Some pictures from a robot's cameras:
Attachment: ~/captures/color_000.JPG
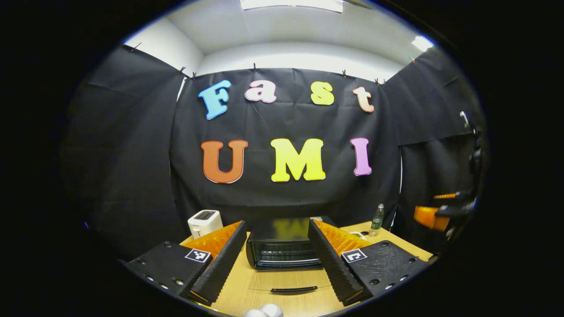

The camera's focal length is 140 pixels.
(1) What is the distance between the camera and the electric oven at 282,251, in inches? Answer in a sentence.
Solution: By my estimate, the electric oven at 282,251 is 18.1in from the camera.
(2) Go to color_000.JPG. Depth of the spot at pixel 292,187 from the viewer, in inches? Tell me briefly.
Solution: The spot at pixel 292,187 sits 31.4in from the camera.
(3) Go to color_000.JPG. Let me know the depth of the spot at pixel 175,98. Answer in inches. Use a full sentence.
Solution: The camera's distance to the spot at pixel 175,98 comes out to 26.5in.
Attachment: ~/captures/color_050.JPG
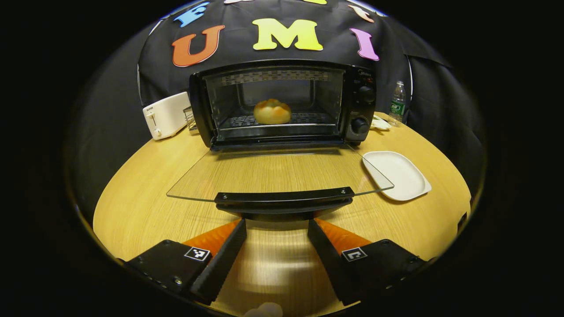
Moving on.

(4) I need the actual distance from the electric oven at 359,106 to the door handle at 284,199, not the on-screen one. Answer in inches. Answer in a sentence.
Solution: The Euclidean distance from the electric oven at 359,106 to the door handle at 284,199 measures 8.6in.
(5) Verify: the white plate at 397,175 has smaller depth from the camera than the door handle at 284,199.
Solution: No.
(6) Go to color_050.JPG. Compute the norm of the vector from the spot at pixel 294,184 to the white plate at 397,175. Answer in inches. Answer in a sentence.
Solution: The segment joining the spot at pixel 294,184 and the white plate at 397,175 has a length of 7.7in.
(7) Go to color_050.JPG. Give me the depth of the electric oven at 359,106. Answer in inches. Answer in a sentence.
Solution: Looking through the camera, the electric oven at 359,106 is about 7.9in away.
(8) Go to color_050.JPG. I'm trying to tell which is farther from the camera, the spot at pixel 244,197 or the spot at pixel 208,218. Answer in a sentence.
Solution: Depth comparison of the spot at pixel 244,197 and the spot at pixel 208,218: the farther is the spot at pixel 208,218.
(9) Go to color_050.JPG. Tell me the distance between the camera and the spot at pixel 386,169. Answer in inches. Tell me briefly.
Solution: The depth of the spot at pixel 386,169 is 8.1in.
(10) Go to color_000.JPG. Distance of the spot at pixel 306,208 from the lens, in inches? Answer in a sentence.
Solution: The spot at pixel 306,208 appears at a camera distance of 30.8in.
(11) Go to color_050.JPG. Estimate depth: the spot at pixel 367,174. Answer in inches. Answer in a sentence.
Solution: From the lens, the spot at pixel 367,174 is about 8.0in away.
